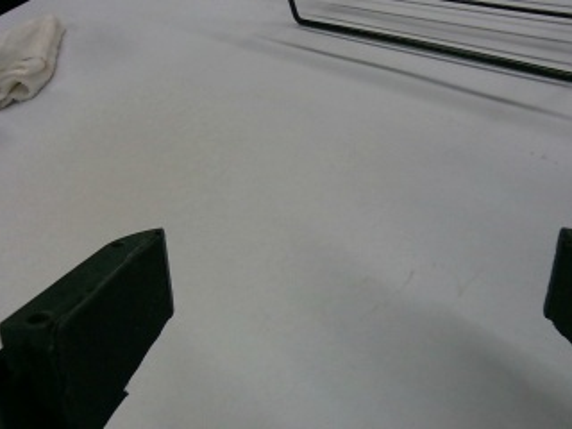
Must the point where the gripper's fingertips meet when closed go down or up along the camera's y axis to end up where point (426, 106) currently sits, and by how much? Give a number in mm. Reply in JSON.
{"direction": "up", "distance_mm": 64}

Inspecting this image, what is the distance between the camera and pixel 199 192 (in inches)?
8.24

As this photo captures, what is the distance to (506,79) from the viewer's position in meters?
0.19

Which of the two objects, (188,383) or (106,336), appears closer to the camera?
(106,336)

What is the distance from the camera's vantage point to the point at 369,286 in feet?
0.48

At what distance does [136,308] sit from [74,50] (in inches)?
15.40

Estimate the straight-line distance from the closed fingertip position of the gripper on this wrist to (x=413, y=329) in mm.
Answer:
47

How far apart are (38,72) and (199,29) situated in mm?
143

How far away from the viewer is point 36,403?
0.197 feet

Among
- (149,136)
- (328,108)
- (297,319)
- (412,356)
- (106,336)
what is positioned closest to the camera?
(106,336)

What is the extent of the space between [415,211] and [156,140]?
0.553 ft

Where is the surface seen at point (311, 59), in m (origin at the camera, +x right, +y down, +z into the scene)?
(0.018, -0.103, 0.258)

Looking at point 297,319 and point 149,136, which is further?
point 149,136

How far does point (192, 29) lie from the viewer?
0.34 meters

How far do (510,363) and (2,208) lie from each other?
0.28 meters

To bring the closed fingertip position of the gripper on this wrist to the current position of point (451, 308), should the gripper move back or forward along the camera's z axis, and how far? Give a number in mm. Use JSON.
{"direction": "forward", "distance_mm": 21}

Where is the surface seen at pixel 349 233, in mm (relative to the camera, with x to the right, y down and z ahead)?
(27, 8, 165)

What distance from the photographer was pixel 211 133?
0.24 m

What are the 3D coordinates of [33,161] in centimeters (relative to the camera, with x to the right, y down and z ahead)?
(-16.9, -3.5, 27.6)

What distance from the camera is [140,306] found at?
0.08 metres

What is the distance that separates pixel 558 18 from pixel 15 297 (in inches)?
12.95

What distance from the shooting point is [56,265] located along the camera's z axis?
0.21 metres

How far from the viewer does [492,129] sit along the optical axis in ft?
0.58

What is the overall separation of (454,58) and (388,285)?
15.1 cm

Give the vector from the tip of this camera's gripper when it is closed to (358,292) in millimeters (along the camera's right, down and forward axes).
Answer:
(9, 23, 36)

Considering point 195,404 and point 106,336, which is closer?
point 106,336

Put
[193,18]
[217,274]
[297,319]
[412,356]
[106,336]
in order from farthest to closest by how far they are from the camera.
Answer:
[193,18] → [217,274] → [297,319] → [412,356] → [106,336]
